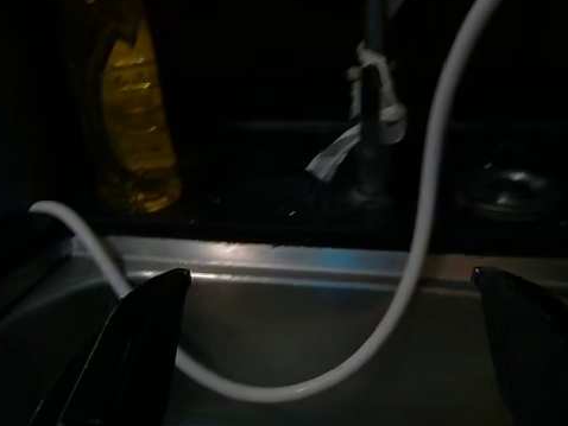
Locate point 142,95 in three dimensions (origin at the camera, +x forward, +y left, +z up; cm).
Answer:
(39.1, 11.5, 9.6)

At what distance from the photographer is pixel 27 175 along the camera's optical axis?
422mm

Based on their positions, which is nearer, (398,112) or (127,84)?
(398,112)

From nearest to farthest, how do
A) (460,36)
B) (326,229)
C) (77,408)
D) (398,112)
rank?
(77,408) < (460,36) < (398,112) < (326,229)

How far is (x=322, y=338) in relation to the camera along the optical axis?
38.0 cm

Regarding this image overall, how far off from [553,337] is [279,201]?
34.1cm

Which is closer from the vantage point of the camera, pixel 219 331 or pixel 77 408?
pixel 77 408

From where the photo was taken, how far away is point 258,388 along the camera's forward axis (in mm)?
367

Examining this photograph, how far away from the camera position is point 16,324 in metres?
0.353

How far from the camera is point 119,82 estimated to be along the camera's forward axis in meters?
0.394

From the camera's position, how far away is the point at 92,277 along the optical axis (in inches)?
15.39

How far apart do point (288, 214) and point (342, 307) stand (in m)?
0.089

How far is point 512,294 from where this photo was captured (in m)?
0.090

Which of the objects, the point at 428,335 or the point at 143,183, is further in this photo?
the point at 143,183

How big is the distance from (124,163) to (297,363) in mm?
229

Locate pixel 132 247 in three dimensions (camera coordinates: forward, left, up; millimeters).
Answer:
(403, 126, -28)

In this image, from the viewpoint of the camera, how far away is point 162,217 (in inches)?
16.18

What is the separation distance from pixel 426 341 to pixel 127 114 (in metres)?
0.300

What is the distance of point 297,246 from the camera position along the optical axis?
1.243 ft

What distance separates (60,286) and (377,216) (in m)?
0.258

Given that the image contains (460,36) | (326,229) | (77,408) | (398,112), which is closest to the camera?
(77,408)

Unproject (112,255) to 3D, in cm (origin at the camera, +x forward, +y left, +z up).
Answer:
(40.0, 14.2, -3.5)

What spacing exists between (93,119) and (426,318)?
319mm
